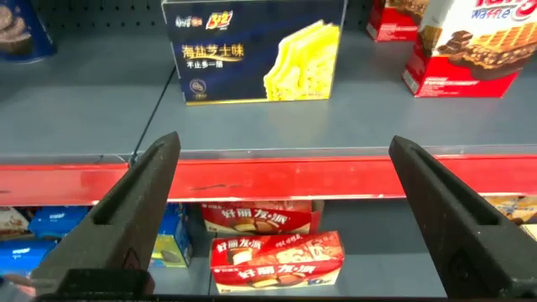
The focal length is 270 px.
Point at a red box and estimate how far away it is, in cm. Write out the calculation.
Position in the image: (277, 256)
Endpoints: (210, 266), (344, 256)
Span in the image = √((344 − 210)² + (266 − 256)²) = 134 px
Physical span ≈ 24.5 cm
Depth = focal length × physical span / span in the image = 270 × 24.5 / 134 = 49.4 cm
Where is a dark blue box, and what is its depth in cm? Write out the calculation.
Position in the image: (256, 54)
Endpoints: (172, 52), (337, 52)
Span in the image = 337 − 172 = 165 px
Physical span ≈ 16.6 cm
Depth = focal length × physical span / span in the image = 270 × 16.6 / 165 = 27.2 cm
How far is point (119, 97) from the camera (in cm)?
31.6
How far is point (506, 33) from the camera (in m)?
0.253
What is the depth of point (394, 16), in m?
0.426
